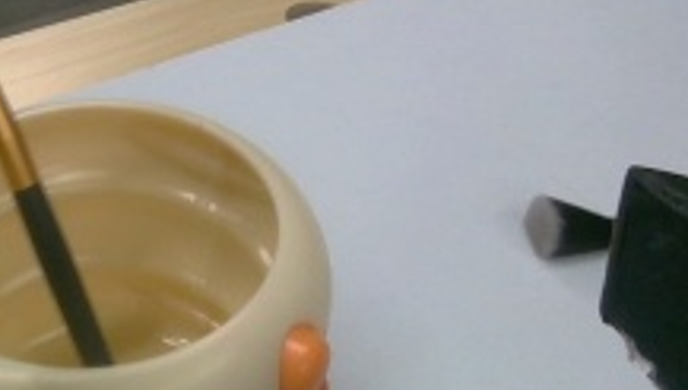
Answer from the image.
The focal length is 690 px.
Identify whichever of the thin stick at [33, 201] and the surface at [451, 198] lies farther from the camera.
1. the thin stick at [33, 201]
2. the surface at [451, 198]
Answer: 2
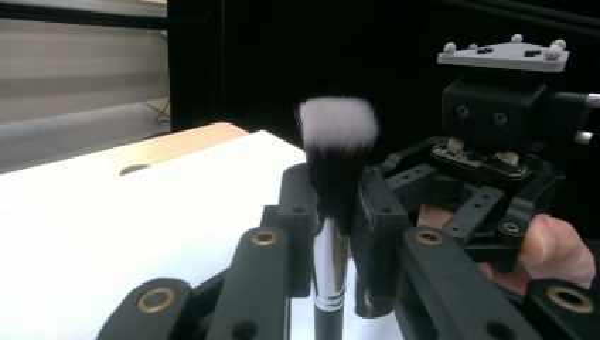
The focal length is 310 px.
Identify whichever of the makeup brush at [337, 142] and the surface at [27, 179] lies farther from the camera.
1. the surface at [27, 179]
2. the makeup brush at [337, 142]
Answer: 1
